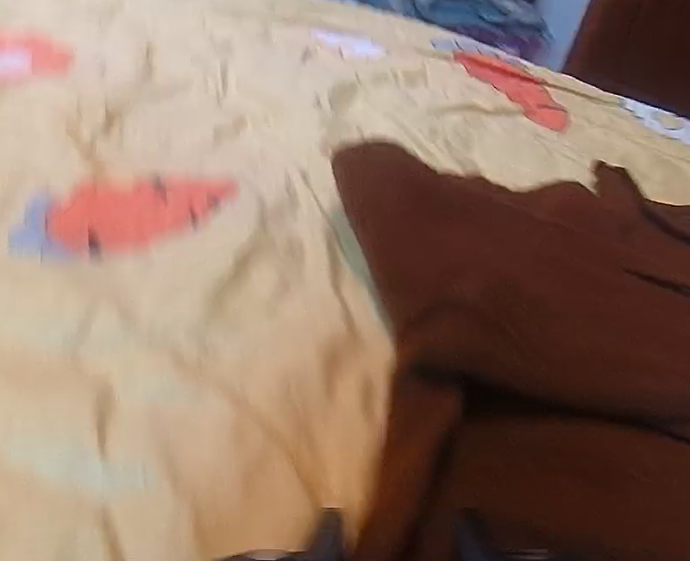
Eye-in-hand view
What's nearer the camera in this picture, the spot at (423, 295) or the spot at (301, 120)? The spot at (423, 295)
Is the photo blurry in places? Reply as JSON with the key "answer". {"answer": "yes"}
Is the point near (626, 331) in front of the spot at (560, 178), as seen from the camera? Yes
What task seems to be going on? The gripper seems to be handling or folding a piece of clothing.
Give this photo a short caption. Brown cloth on a patterned sheet
